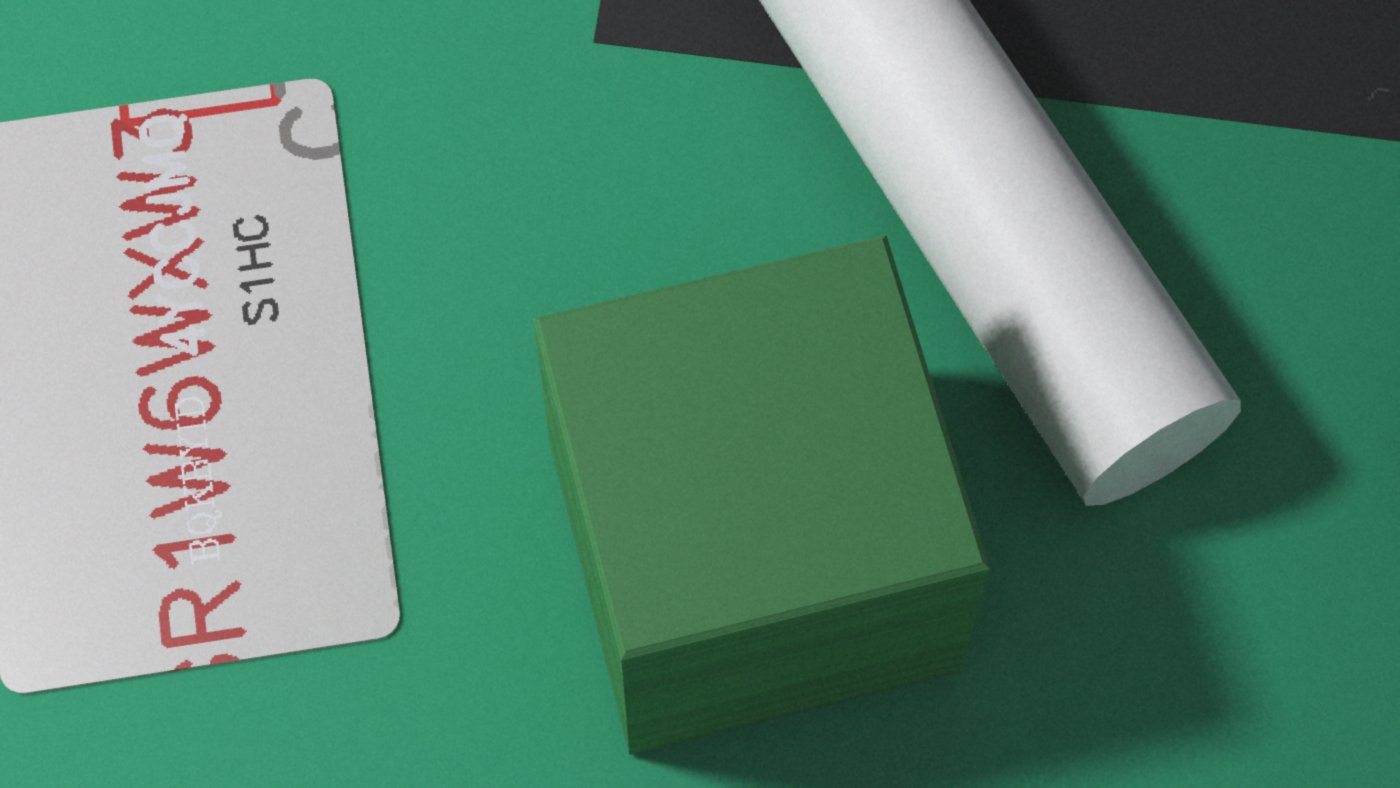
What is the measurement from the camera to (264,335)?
0.41 metres

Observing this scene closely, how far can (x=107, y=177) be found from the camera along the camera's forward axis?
1.375 ft

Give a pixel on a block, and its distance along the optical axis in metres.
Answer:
(760, 492), 0.354 metres

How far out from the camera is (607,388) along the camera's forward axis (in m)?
0.36

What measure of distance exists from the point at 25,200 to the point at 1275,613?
0.18 metres

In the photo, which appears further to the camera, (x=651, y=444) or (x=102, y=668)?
(x=102, y=668)

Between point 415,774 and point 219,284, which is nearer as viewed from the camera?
point 415,774

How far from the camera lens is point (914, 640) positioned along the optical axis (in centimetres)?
37.2

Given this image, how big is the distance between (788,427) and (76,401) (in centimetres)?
11.0

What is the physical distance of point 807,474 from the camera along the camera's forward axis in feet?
1.16

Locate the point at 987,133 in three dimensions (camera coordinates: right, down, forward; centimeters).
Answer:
(3.9, -3.5, 39.4)

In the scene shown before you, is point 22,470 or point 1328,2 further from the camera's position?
point 1328,2

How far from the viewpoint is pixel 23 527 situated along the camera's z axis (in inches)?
15.73

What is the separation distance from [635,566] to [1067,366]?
0.07m

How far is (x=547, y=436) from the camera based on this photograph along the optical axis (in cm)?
40.5

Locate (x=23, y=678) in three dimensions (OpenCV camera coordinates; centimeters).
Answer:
(-9.1, 3.8, 39.2)

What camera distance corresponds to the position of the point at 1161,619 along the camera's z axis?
396 mm
